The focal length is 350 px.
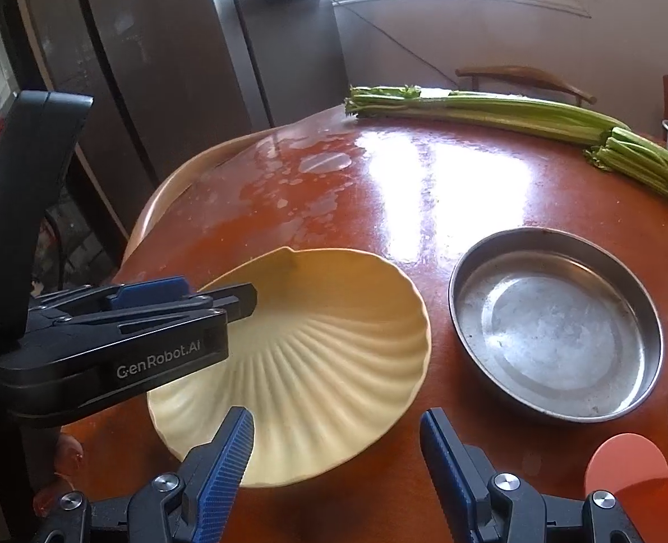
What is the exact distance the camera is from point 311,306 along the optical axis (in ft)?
0.673

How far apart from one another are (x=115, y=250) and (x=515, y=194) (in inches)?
70.04

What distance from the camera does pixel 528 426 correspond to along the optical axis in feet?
0.444

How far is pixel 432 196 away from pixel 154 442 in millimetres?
285

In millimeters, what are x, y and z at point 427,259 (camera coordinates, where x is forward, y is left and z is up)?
(234, -64, 9)

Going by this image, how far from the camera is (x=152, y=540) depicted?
47 mm

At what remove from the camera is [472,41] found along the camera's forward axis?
956mm

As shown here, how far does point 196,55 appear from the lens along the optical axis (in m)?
0.676

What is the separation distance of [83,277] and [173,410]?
5.584 ft

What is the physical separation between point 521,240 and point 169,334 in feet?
0.696

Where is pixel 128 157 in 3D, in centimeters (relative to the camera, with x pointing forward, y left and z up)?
(102.3, 71.6, 43.0)

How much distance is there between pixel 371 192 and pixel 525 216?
0.139 metres

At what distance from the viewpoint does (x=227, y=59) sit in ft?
2.181

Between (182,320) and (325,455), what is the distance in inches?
2.97

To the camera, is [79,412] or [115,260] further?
[115,260]

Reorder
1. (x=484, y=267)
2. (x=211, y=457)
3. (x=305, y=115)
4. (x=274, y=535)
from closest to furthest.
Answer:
1. (x=211, y=457)
2. (x=274, y=535)
3. (x=484, y=267)
4. (x=305, y=115)

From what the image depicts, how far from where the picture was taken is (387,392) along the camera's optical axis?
0.473ft

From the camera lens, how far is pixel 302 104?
37.83 inches

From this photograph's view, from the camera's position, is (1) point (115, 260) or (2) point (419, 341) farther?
(1) point (115, 260)

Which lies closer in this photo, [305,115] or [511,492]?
[511,492]

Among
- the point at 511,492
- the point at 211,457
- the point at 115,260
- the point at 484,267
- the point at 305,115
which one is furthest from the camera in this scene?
the point at 115,260

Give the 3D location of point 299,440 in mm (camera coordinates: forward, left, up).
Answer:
(134, 15, -71)

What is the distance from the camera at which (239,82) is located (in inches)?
27.89
